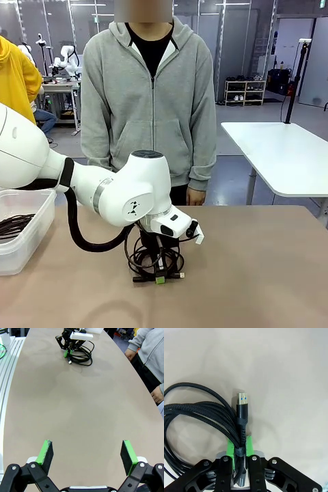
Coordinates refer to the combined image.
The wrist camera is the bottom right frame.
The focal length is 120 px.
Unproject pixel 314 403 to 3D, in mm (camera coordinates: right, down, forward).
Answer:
(91, -10, 147)

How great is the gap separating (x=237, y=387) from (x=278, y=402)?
5.1 centimetres

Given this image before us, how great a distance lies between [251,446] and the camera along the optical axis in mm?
123

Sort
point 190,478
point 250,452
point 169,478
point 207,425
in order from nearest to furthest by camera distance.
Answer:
point 190,478 < point 250,452 < point 207,425 < point 169,478

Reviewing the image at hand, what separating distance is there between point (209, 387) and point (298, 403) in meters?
0.106

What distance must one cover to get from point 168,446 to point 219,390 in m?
0.108

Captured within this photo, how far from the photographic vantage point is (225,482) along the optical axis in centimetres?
7.6

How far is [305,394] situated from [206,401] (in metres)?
0.120

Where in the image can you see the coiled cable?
(194,415)

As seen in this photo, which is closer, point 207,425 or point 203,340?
point 203,340

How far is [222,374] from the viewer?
0.128m

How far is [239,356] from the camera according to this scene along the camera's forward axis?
0.404ft

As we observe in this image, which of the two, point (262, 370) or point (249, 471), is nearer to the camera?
point (249, 471)

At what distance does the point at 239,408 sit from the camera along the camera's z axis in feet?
0.407

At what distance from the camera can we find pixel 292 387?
0.138 m

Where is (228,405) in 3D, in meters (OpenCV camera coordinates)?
(-0.019, -0.005, 0.131)

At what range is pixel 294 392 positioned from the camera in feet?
0.461

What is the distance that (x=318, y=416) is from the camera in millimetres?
154
